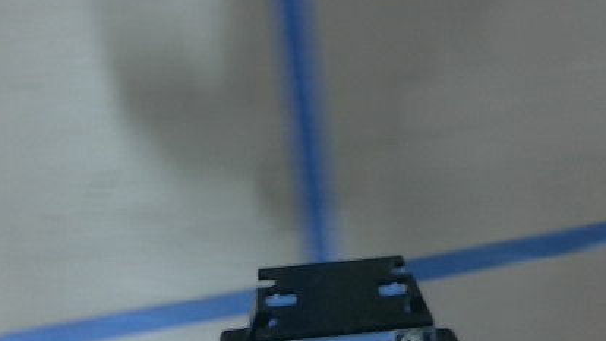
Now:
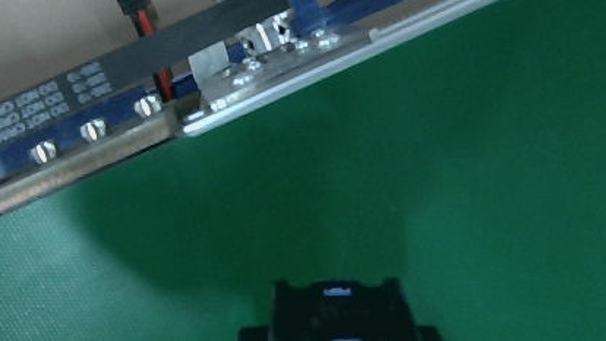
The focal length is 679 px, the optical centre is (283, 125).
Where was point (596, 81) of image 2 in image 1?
out of view
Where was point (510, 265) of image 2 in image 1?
out of view
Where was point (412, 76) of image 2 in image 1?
out of view
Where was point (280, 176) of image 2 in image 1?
out of view
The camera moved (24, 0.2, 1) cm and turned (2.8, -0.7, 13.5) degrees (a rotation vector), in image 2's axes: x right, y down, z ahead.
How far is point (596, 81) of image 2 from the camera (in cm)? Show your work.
Same point in image 1: out of view, so can't triangulate
Estimated depth ≈ 17.9 cm
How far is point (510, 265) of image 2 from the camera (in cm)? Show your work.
Same point in image 1: out of view, so can't triangulate
Estimated depth ≈ 18.5 cm
